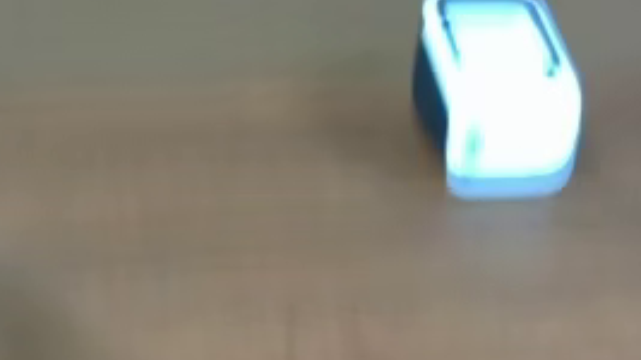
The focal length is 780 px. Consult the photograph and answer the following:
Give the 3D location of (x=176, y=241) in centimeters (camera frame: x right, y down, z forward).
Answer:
(-8.8, 3.7, 46.6)

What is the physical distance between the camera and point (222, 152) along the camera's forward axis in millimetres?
561

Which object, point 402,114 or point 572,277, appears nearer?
point 572,277

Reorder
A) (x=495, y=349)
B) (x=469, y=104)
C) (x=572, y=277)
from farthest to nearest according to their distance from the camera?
(x=469, y=104) > (x=572, y=277) > (x=495, y=349)

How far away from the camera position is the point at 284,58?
662 mm

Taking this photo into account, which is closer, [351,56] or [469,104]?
[469,104]

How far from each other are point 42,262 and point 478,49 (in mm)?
318

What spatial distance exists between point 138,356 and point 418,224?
205 millimetres

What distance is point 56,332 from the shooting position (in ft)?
1.276

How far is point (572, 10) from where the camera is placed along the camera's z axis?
0.694m

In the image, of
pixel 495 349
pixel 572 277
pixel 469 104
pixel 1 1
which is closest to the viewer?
pixel 495 349

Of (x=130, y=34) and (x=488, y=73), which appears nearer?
(x=488, y=73)

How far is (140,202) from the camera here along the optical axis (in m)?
0.499

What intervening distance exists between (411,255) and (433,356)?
0.086 meters

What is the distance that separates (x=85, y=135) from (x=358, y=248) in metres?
0.230

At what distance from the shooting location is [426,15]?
0.575 metres

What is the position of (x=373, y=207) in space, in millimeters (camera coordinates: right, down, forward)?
(32, 19, 514)

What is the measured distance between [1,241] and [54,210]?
43 mm

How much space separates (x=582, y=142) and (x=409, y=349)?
10.82 inches

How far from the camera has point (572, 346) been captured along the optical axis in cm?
41.7

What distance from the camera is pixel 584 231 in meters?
0.509

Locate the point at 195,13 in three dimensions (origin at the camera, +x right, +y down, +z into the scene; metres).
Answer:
(-0.100, -0.130, 0.624)

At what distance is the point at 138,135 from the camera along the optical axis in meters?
0.573
